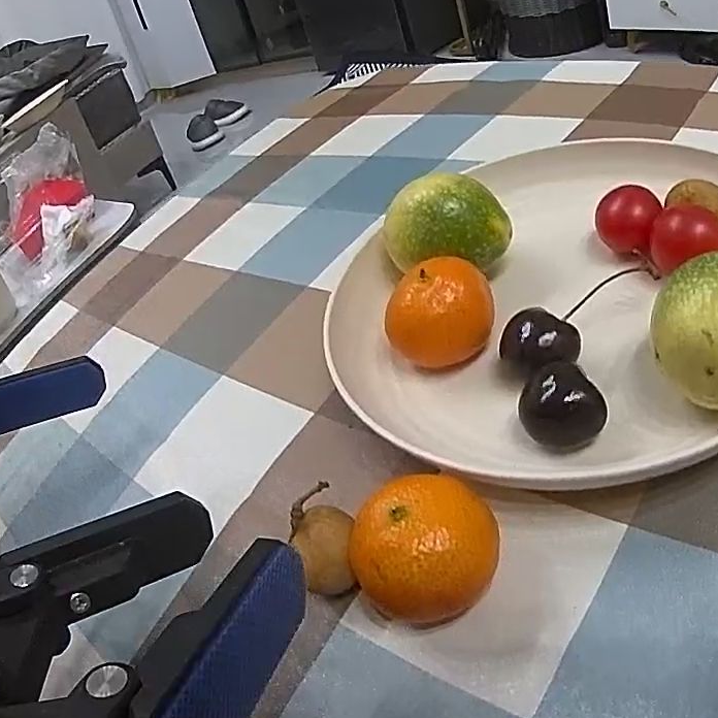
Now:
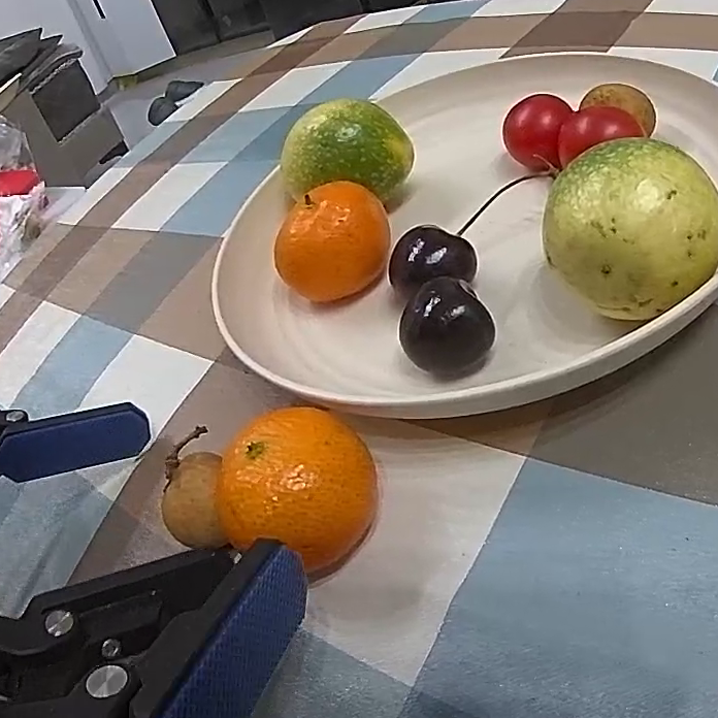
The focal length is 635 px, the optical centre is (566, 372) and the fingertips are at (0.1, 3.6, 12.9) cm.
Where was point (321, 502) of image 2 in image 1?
[461, 562]
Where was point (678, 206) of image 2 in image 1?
out of view
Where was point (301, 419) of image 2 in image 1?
[439, 486]
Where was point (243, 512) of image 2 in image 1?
[388, 568]
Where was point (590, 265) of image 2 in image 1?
[695, 365]
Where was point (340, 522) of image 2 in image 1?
[475, 579]
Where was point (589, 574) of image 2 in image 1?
[682, 628]
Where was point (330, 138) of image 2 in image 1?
[439, 212]
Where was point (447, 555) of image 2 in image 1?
[559, 608]
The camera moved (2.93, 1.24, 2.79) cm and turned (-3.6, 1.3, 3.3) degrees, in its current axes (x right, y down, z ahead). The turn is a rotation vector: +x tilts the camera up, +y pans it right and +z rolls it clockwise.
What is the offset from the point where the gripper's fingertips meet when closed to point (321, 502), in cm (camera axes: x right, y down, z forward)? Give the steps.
Match in image 1: (461, 562)
Lens distortion: too large to triangulate
Depth ~ 14.7 cm
Right of the camera ~ -6.1 cm
Down from the camera ~ 3.2 cm
Offset = (right, down, depth) - fingertips = (-6.1, 3.2, 14.7) - (0.1, 3.6, 12.9) = (-6.2, -0.4, 1.8) cm
Between the fingers? no
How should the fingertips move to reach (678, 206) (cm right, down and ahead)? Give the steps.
Match in image 1: out of view, so can't triangulate
Depth ~ 16.3 cm
Right of the camera ~ 3.0 cm
Down from the camera ~ -4.4 cm
Offset = (right, down, depth) - fingertips = (3.0, -4.4, 16.3) - (0.1, 3.6, 12.9) = (2.9, -8.0, 3.4) cm
Between the fingers? no
